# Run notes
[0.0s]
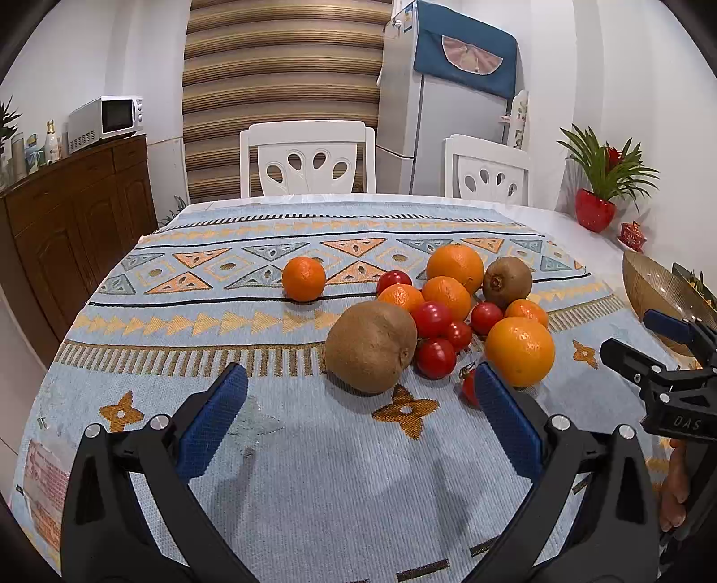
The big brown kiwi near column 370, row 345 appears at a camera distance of 16 cm.
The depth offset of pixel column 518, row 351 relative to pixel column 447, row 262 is -8 cm.
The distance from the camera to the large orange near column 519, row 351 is 16 cm.
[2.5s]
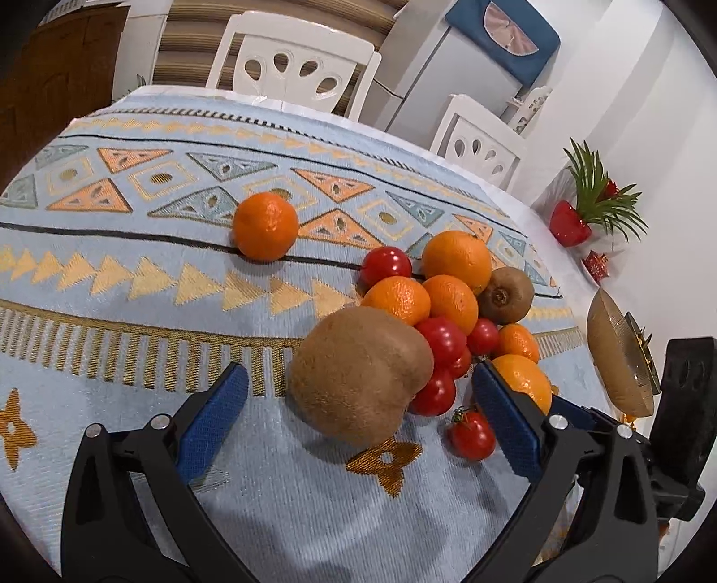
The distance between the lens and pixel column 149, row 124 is 19 cm.
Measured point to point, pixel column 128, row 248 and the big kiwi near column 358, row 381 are 15 cm apart.
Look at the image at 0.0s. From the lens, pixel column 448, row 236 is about 39 cm away.
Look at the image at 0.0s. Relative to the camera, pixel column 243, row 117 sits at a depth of 140 cm.
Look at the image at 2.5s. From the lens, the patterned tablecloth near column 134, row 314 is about 10 cm away.
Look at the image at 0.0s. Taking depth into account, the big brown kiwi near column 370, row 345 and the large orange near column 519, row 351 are 10 cm apart.
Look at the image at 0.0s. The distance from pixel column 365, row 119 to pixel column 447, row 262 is 170 cm.
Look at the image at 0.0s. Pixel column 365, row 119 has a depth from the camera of 157 cm.
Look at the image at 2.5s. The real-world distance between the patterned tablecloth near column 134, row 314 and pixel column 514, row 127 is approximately 114 cm.
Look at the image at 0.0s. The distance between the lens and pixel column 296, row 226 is 38 cm.
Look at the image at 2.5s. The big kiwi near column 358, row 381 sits 10 cm from the camera.
